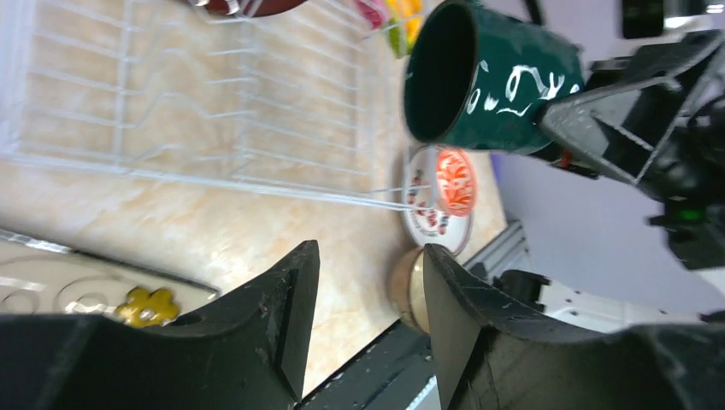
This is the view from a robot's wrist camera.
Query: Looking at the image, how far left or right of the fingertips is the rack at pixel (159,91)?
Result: left 20.5 centimeters
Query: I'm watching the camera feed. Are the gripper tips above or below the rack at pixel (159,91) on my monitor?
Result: below
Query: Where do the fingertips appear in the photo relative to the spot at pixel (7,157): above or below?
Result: below
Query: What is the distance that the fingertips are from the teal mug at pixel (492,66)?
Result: 12.5 centimeters
